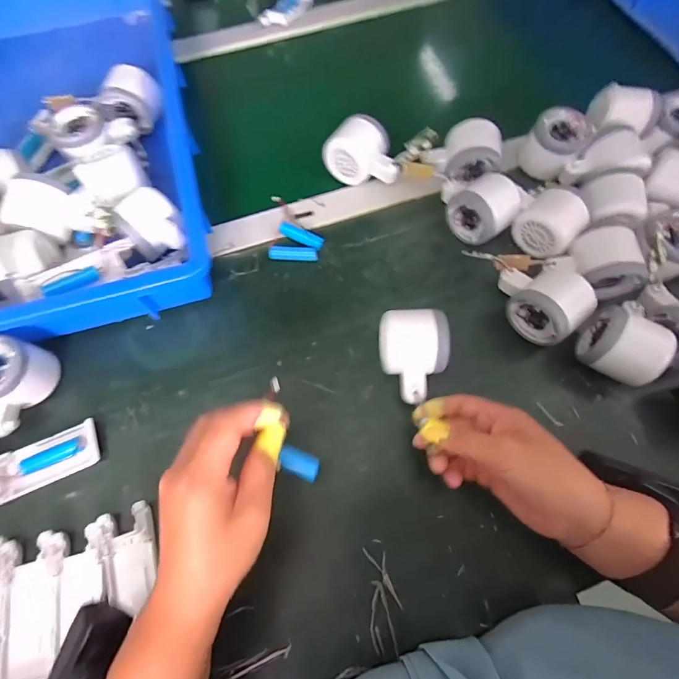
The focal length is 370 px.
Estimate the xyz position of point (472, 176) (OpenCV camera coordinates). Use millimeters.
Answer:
(149, -182, 413)

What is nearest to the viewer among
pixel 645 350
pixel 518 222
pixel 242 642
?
pixel 242 642

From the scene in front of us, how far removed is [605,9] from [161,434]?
33.47 inches

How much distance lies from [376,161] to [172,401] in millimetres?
335

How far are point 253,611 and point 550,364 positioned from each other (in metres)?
0.342

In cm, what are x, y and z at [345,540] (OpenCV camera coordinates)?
(0.6, 17.0, 31.4)

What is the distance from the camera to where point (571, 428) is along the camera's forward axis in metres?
0.345

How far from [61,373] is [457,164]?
465 millimetres

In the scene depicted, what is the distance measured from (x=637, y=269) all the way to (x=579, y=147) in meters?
0.148

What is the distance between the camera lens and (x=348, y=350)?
375mm

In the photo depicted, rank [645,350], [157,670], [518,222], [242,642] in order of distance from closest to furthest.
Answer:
1. [157,670]
2. [242,642]
3. [645,350]
4. [518,222]

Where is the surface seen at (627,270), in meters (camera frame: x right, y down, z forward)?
(0.271, -0.065, 0.348)

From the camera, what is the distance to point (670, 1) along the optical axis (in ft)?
1.562

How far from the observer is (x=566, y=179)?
1.369 ft

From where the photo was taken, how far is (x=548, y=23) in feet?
2.170

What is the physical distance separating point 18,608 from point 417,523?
0.327 metres

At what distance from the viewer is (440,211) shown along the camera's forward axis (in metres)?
0.422

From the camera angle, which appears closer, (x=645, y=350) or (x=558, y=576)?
(x=558, y=576)

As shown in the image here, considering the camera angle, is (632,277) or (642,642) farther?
(632,277)

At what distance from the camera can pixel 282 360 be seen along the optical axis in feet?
1.221

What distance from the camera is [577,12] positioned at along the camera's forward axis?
608 millimetres

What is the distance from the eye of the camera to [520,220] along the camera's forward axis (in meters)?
0.387

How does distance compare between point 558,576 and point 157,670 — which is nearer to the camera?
point 157,670
